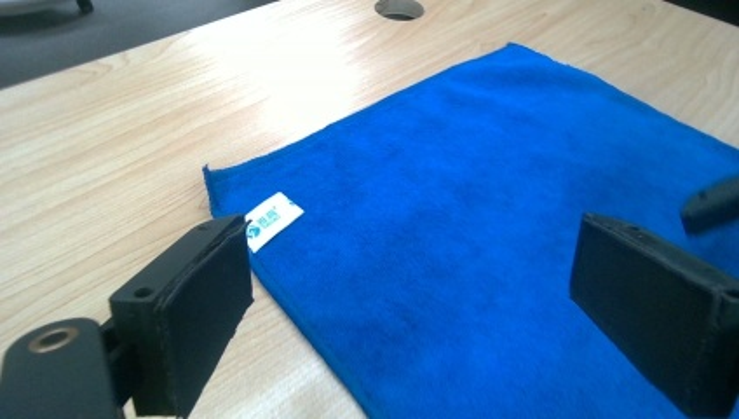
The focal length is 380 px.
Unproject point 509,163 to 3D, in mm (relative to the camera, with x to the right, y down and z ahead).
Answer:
(90, -30, 244)

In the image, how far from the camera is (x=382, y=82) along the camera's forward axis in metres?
0.29

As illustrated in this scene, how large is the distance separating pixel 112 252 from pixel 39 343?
0.16m

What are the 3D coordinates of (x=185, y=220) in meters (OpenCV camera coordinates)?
(-0.102, 0.006, 0.208)

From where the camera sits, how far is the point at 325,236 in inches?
8.05

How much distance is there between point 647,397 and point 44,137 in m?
0.36

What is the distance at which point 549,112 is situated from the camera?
0.28 metres

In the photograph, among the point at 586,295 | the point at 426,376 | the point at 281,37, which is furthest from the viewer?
the point at 281,37

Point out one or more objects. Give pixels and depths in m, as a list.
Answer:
- small white tag [274, 219]: 0.210 m

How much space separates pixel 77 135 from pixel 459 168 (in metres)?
0.25

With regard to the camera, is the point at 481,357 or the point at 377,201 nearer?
the point at 481,357

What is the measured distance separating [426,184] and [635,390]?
14.1 cm

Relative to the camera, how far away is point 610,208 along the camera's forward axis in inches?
8.92

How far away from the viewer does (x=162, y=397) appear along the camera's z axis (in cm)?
6.5

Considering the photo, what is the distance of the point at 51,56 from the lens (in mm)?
1268

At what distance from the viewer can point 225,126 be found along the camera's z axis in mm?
256

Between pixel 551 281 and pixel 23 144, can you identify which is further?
pixel 23 144

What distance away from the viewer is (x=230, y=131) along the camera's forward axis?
25.3 cm
